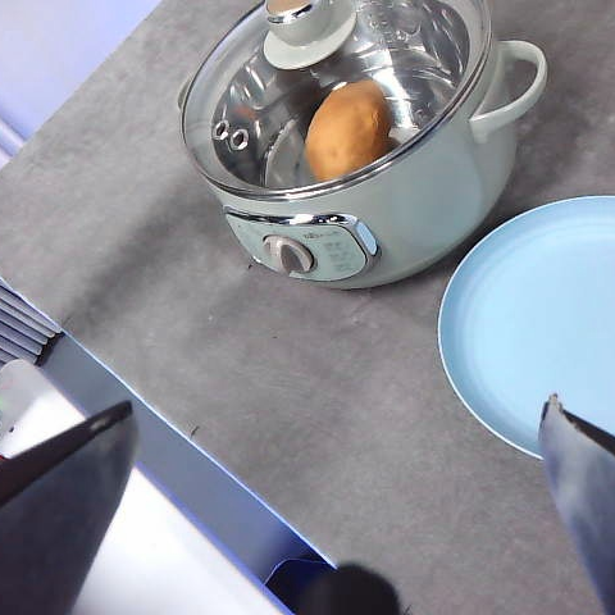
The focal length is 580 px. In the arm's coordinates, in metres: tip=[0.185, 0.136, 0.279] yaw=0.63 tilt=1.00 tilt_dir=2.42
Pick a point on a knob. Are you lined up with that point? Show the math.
Knob: pixel (292, 256)
Going straight down, the gripper lands at: (475, 591)
Error right in the image: about -0.094 m
Error up in the image: about 0.207 m
Image right, in the arm's axes = (cos(yaw), sin(yaw)) = (cos(0.63), sin(0.63)) = (0.808, 0.589)
Image up, in the arm's axes = (-sin(yaw), cos(yaw)) = (-0.589, 0.808)
Move = error right * image right + error up * image up = -0.094 * (0.808, 0.589) + 0.207 * (-0.589, 0.808) = (-0.198, 0.112) m
Goal = tip + move = (0.185, 0.136) + (-0.198, 0.112) = (-0.013, 0.248) m
Length of the move = sqrt((-0.198)^2 + 0.112^2) = 0.227 m
Lined up (within 0.02 m)? 0.227 >= 0.02, so no
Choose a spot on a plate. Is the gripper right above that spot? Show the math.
Plate: pixel (596, 300)
Going straight down, the gripper lands at: (475, 591)
Error right in the image: about 0.107 m
Error up in the image: about 0.178 m
Image right, in the arm's axes = (cos(yaw), sin(yaw)) = (cos(0.63), sin(0.63)) = (0.808, 0.589)
Image up, in the arm's axes = (-sin(yaw), cos(yaw)) = (-0.589, 0.808)
Move = error right * image right + error up * image up = 0.107 * (0.808, 0.589) + 0.178 * (-0.589, 0.808) = (-0.018, 0.207) m
Goal = tip + move = (0.185, 0.136) + (-0.018, 0.207) = (0.167, 0.343) m
Length of the move = sqrt((-0.018)^2 + 0.207^2) = 0.208 m
Lined up (within 0.02 m)? 0.208 >= 0.02, so no
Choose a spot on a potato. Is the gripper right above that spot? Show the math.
Potato: pixel (349, 128)
Going straight down, the gripper lands at: (475, 591)
Error right in the image: about -0.046 m
Error up in the image: about 0.304 m
Image right, in the arm's axes = (cos(yaw), sin(yaw)) = (cos(0.63), sin(0.63)) = (0.808, 0.589)
Image up, in the arm's axes = (-sin(yaw), cos(yaw)) = (-0.589, 0.808)
Move = error right * image right + error up * image up = -0.046 * (0.808, 0.589) + 0.304 * (-0.589, 0.808) = (-0.216, 0.219) m
Goal = tip + move = (0.185, 0.136) + (-0.216, 0.219) = (-0.031, 0.355) m
Length of the move = sqrt((-0.216)^2 + 0.219^2) = 0.308 m
Lined up (within 0.02 m)? 0.308 >= 0.02, so no
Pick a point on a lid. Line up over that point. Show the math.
Lid: pixel (249, 108)
Going straight down, the gripper lands at: (475, 591)
Error right in the image: about -0.134 m
Error up in the image: about 0.361 m
Image right, in the arm's axes = (cos(yaw), sin(yaw)) = (cos(0.63), sin(0.63)) = (0.808, 0.589)
Image up, in the arm's axes = (-sin(yaw), cos(yaw)) = (-0.589, 0.808)
Move = error right * image right + error up * image up = -0.134 * (0.808, 0.589) + 0.361 * (-0.589, 0.808) = (-0.321, 0.213) m
Goal = tip + move = (0.185, 0.136) + (-0.321, 0.213) = (-0.136, 0.349) m
Length of the move = sqrt((-0.321)^2 + 0.213^2) = 0.385 m
Lined up to begin with (within 0.02 m)? 0.385 >= 0.02, so no
